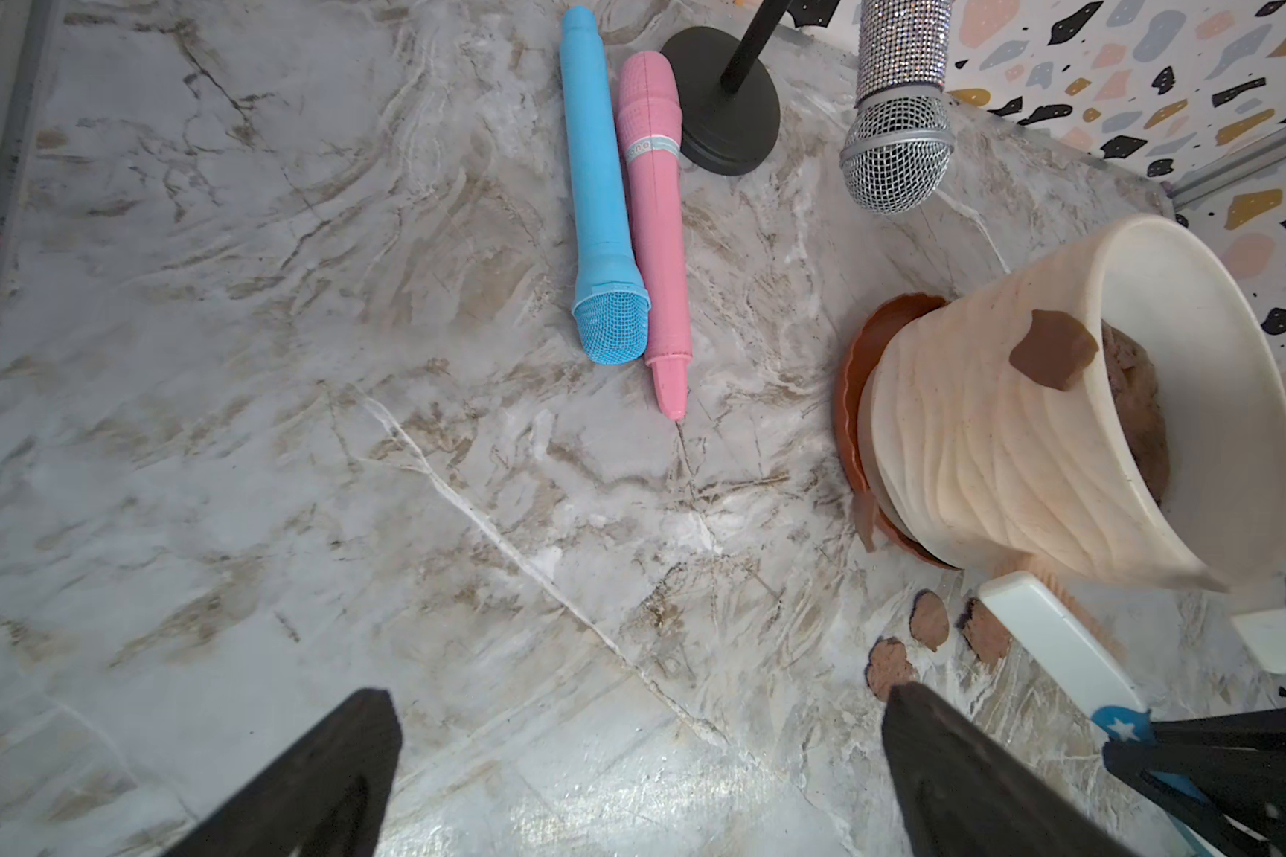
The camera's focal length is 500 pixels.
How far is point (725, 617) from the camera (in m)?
0.334
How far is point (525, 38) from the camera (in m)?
0.354
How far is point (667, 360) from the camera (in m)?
0.324
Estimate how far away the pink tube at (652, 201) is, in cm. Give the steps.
Real size ≈ 23.0 cm
Edges: (645, 51), (662, 411)
Size in the image = √((662 − 645)² + (411 − 51)²) = 360 px
Depth = focal length × real size ÷ size in the image = 500 × 23.0 ÷ 360 = 31.9 cm
